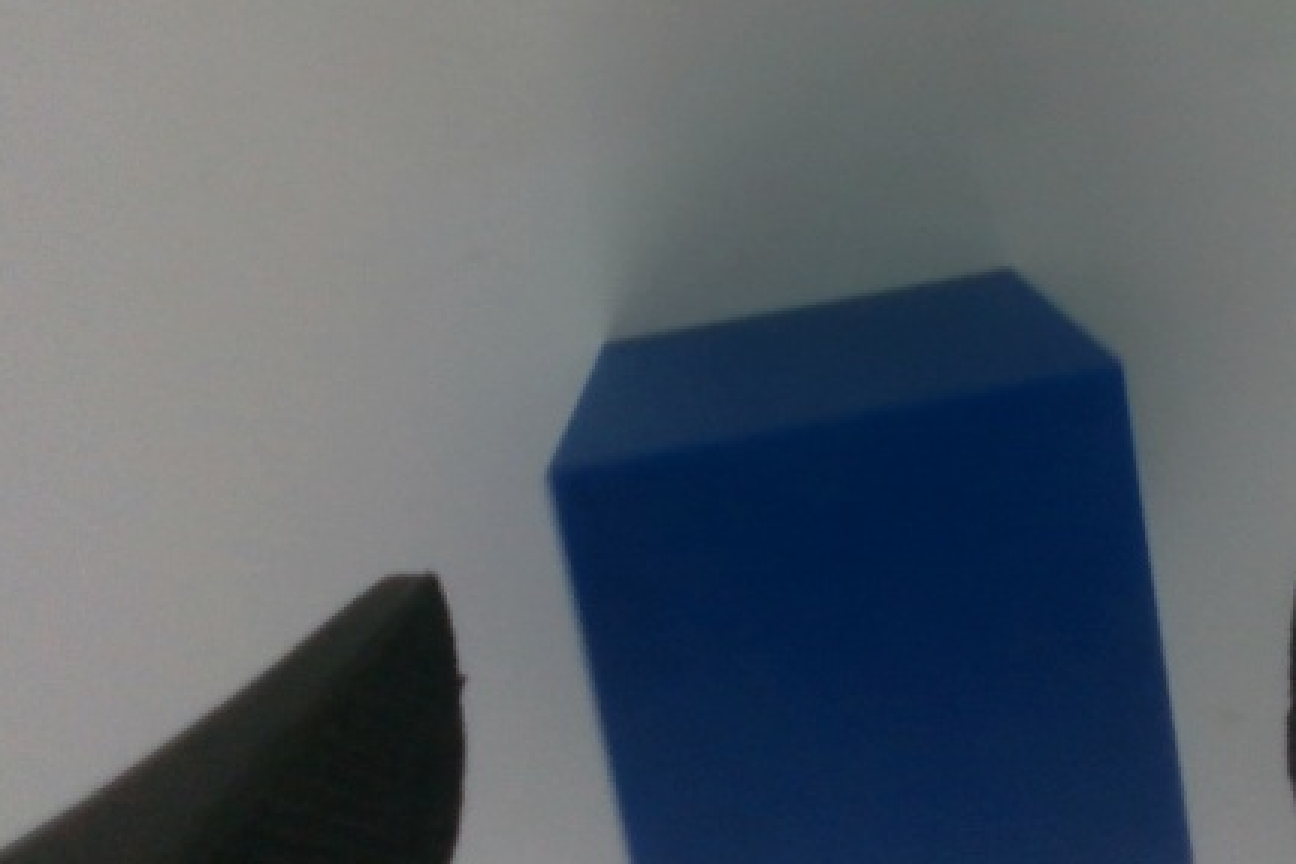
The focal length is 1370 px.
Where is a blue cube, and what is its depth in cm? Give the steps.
Location: (871, 566)
Edges: (583, 639), (1149, 559)
Span in pixels = √((1149 - 583)² + (639 - 559)²) = 572 px
True span ≈ 5.9 cm
Depth = focal length × true span / span in pixels = 1370 × 5.9 / 572 = 14.1 cm
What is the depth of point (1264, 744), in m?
0.19
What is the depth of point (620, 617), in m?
0.14
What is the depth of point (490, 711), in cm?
18.6
